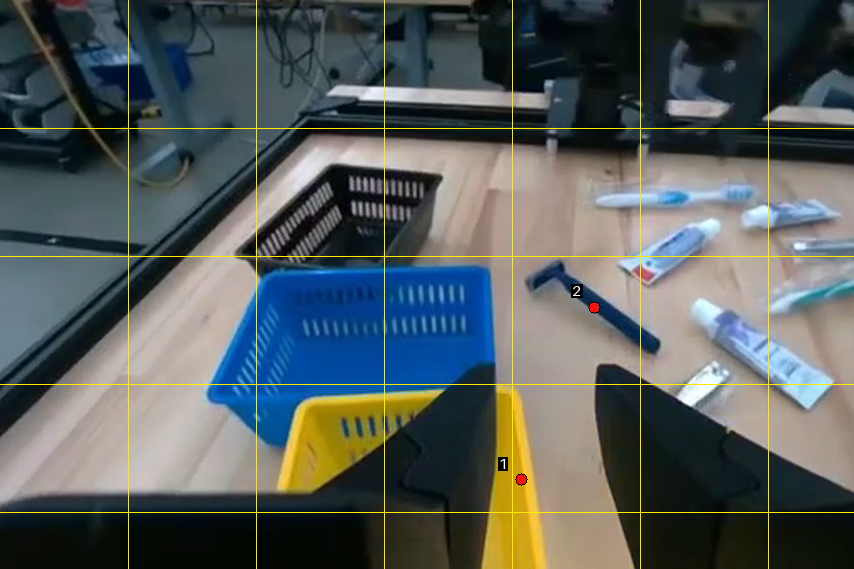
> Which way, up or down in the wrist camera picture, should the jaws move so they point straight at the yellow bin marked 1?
Down
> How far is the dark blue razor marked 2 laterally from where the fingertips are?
Right: 6.0 cm
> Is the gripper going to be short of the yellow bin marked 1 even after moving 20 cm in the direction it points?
No
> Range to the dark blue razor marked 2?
40.5 cm
